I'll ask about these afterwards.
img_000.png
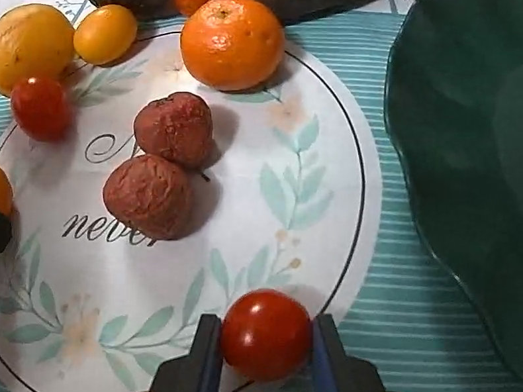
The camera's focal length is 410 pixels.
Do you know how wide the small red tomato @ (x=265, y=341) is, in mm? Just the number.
26
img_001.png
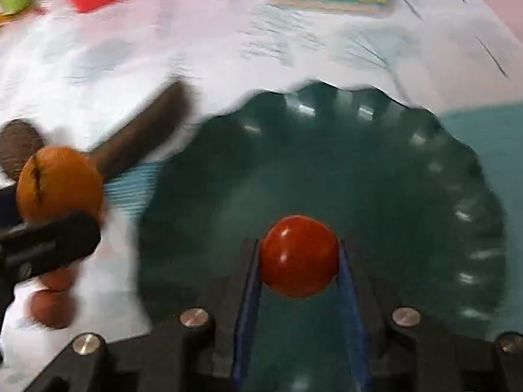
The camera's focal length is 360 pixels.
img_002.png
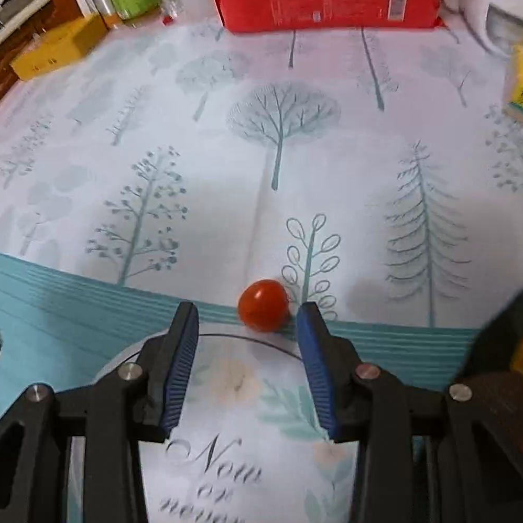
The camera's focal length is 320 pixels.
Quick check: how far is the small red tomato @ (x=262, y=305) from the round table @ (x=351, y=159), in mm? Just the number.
131
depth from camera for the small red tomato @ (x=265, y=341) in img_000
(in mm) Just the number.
107
